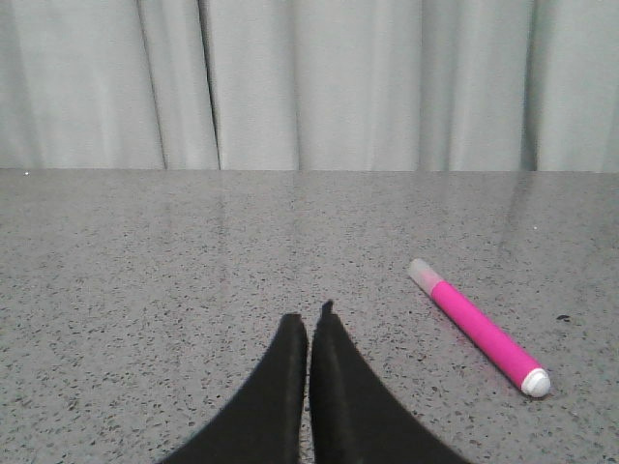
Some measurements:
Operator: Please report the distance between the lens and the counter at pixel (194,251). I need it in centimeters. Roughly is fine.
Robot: Roughly 40 cm.
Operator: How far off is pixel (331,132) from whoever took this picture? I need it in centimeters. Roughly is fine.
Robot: Around 63 cm.
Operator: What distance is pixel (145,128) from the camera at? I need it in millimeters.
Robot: Maybe 602 mm.
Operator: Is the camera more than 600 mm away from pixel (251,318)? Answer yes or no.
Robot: no
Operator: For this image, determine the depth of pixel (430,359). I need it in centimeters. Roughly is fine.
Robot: Close to 27 cm.
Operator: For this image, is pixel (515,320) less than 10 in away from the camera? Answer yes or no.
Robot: no
